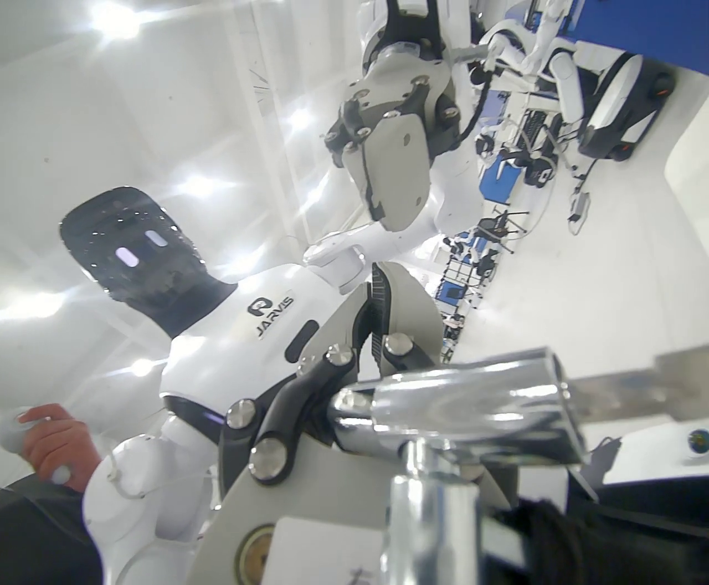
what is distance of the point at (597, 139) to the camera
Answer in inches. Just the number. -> 73.4
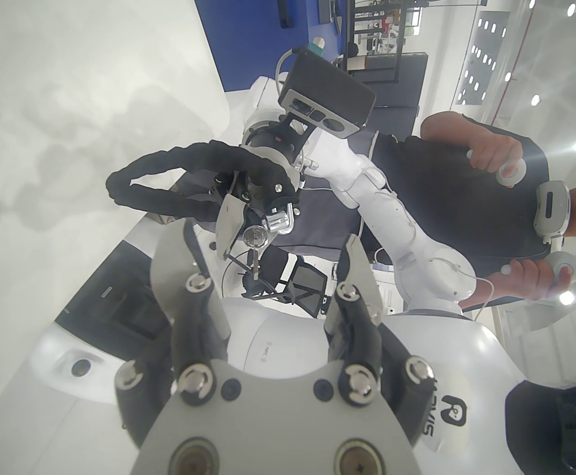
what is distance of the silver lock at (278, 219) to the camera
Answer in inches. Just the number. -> 7.9
